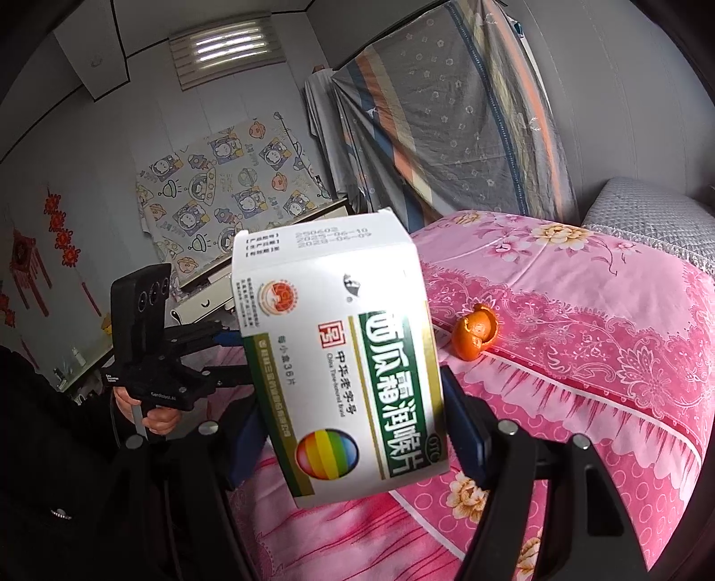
### What depth does the camera see the medicine box seen at [340, 362] at (meters)? Reply in plain English.
About 0.088 metres.

### Which is further into the scene, the surface at [358, 329] or the surface at [450, 125]? Reply in plain English.
The surface at [450, 125] sits farther back.

### camera to the surface at [311, 453] distance pls
Report lengths in meters. Reply in plain English.
About 0.086 metres from the camera.

